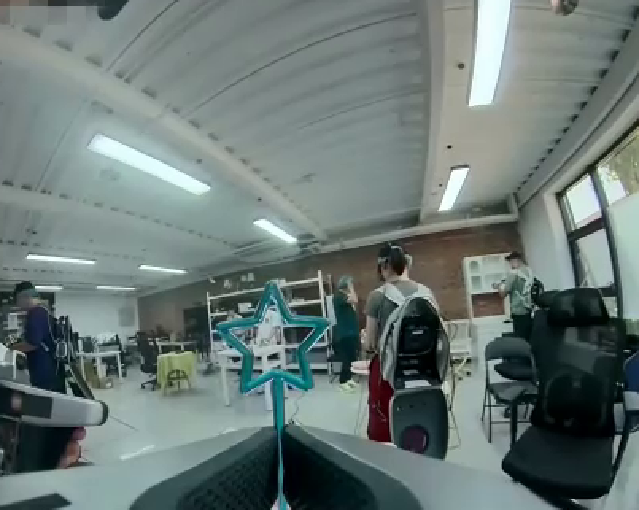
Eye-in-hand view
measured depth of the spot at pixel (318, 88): 6.0 feet.
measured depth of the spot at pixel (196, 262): 16.4 feet.
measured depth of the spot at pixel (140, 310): 15.5 feet.
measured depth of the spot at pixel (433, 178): 10.0 feet.
